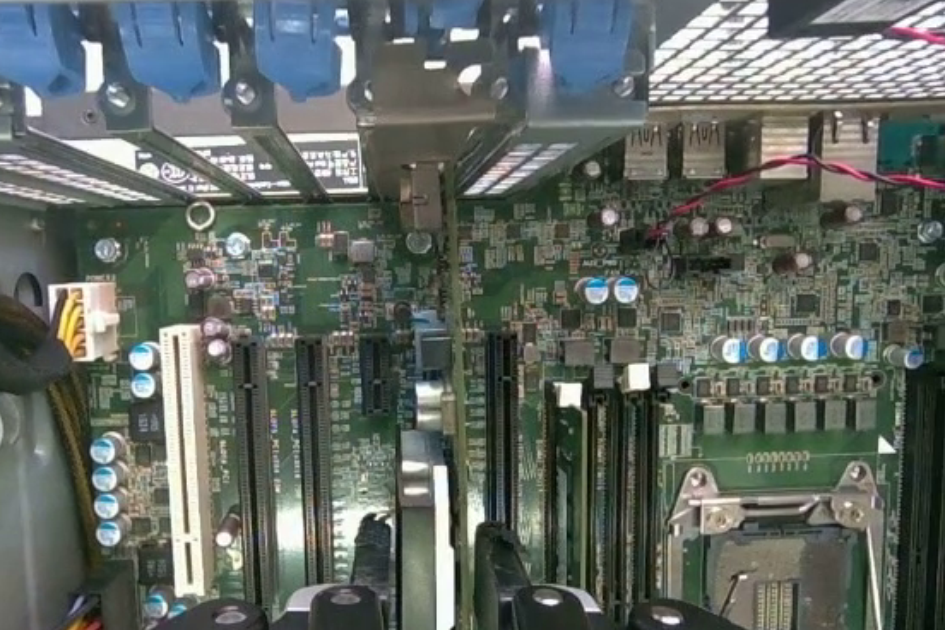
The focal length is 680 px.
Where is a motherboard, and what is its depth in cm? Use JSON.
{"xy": [673, 398], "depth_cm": 22.5}
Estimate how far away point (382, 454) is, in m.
0.224
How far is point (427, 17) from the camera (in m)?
0.102
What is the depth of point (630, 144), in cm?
20.1
